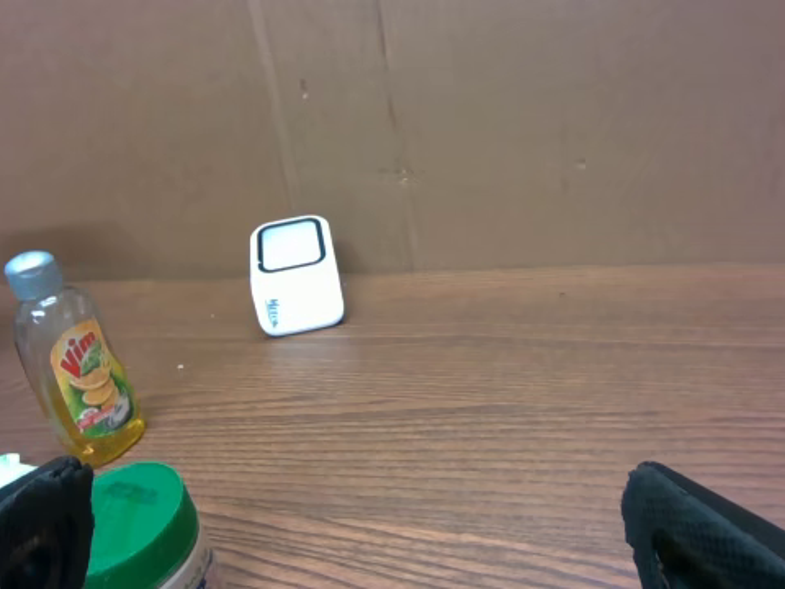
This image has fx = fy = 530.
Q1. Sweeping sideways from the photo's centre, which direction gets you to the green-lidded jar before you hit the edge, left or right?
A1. left

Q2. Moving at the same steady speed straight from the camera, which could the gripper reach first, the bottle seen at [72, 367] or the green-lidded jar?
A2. the green-lidded jar

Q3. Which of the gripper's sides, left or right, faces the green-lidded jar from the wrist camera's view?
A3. left

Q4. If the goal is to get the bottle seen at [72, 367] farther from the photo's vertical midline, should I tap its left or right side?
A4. right

